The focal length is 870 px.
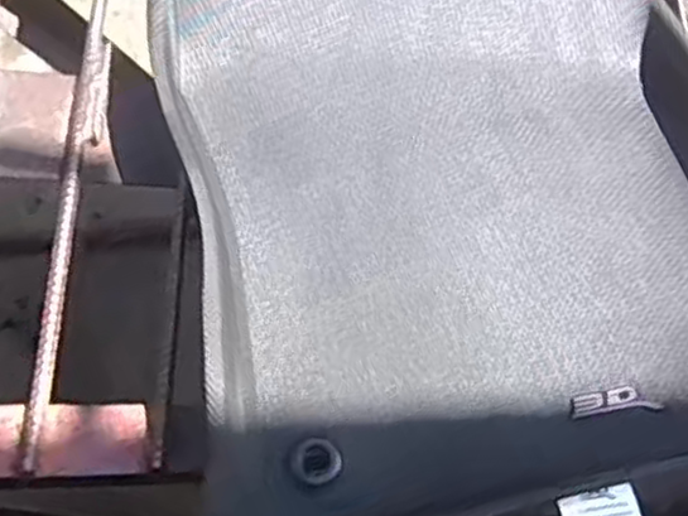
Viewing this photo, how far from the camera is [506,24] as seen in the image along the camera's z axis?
0.860 meters

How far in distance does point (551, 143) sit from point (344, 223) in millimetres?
226

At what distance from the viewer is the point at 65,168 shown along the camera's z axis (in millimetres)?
744

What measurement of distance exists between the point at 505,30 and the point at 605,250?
0.817 ft

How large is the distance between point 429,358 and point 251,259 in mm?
166

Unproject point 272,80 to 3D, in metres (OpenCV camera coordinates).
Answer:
(-0.061, -0.162, 0.790)

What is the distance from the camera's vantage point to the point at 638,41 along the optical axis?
2.877 ft

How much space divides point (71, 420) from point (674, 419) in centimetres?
46.3

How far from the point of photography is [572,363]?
0.725 meters

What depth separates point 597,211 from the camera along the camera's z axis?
2.629 ft

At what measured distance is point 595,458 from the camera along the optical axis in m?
0.689

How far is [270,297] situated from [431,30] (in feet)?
1.032

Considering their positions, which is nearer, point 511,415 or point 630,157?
point 511,415

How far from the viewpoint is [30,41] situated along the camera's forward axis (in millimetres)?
1044

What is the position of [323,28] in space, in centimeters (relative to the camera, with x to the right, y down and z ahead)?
(-1.6, -21.7, 81.1)

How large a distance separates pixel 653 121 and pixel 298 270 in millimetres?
404

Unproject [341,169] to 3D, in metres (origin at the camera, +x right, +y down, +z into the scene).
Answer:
(0.001, -0.081, 0.784)

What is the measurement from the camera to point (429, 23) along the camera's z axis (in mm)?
839

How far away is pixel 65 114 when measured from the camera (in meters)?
0.772

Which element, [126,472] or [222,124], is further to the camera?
[222,124]
